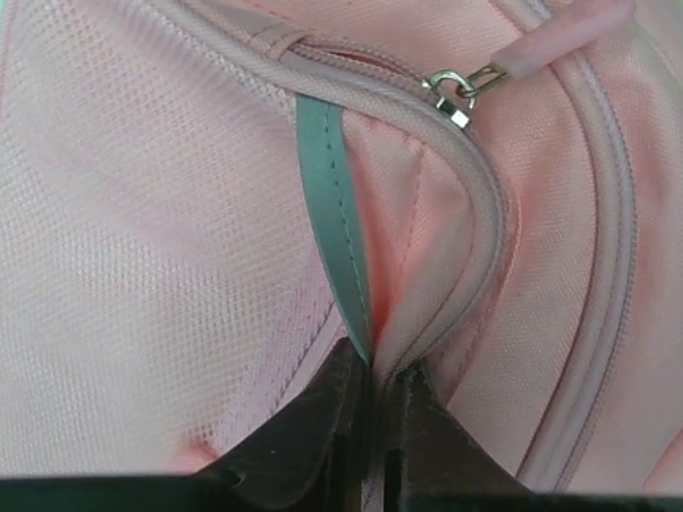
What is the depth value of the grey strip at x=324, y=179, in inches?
Somewhere near 5 in.

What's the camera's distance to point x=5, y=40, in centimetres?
The camera is 15 cm from point x=5, y=40.

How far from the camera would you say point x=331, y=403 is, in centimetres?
Its depth is about 11 cm.

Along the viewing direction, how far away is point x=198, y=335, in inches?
6 in.

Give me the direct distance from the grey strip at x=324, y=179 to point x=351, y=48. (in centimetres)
The distance is about 3 cm.

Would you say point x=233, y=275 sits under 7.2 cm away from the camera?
no

